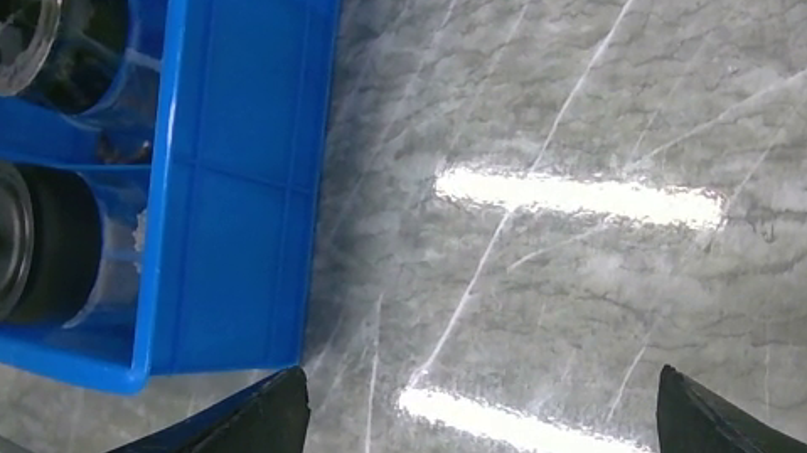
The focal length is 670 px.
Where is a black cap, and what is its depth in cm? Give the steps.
Position in the image: (34, 273)
Endpoints: (20, 324), (31, 166)
Apparent size = √((31 - 20)² + (324 - 166)²) = 158 px
Physical size ≈ 5.7 cm
Depth = focal length × physical size / apparent size = 670 × 5.7 / 158 = 24.2 cm
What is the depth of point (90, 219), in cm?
24.5
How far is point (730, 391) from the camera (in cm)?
22.7
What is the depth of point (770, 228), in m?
0.223
